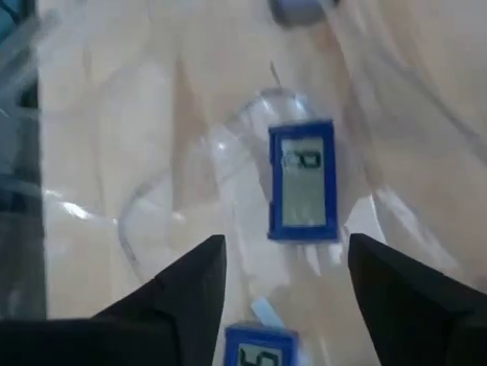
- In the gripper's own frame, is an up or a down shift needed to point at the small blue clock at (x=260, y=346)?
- Go down.
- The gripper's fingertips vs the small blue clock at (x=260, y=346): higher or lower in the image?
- The gripper's fingertips are higher in the image.
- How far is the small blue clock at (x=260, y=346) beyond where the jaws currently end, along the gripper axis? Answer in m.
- 0.027m more.
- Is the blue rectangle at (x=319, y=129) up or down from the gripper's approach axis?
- It's up in the gripper's frame.
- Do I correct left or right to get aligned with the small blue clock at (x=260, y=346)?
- My answer: left.
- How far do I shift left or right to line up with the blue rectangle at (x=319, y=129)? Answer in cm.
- 1.9cm right or so.
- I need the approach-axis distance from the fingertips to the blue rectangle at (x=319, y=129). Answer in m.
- 0.080m or so.
